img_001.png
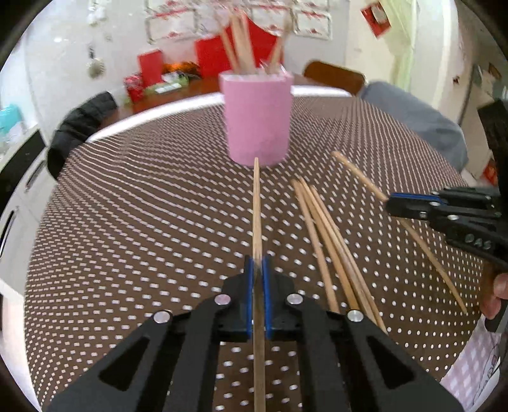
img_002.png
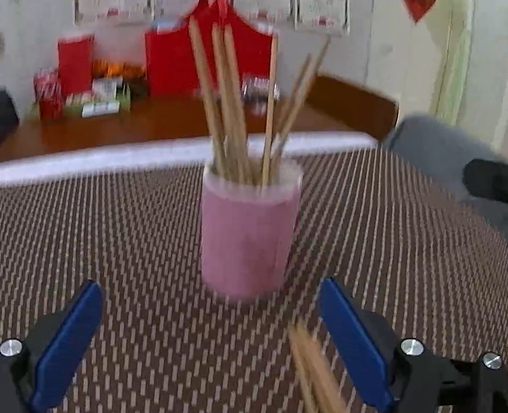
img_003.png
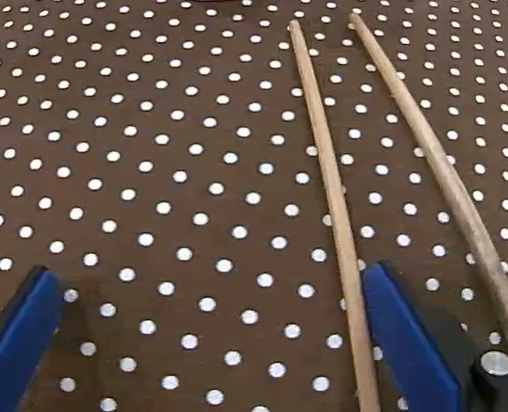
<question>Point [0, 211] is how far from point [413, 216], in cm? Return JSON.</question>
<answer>{"result_cm": 13.3}</answer>
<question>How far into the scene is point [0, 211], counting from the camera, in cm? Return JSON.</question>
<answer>{"result_cm": 13.3}</answer>
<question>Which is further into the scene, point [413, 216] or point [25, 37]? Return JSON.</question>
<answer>{"result": "point [25, 37]"}</answer>
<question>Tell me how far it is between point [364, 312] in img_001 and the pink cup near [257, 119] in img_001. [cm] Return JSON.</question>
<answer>{"result_cm": 20.4}</answer>
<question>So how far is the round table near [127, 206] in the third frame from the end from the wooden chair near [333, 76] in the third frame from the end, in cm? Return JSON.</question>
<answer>{"result_cm": 99.9}</answer>
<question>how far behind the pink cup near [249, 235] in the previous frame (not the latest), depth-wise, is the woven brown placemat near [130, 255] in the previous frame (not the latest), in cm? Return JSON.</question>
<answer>{"result_cm": 6.5}</answer>
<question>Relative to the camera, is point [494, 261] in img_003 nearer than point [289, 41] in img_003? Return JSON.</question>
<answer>{"result": true}</answer>
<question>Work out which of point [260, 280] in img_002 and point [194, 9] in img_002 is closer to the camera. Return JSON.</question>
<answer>{"result": "point [260, 280] in img_002"}</answer>
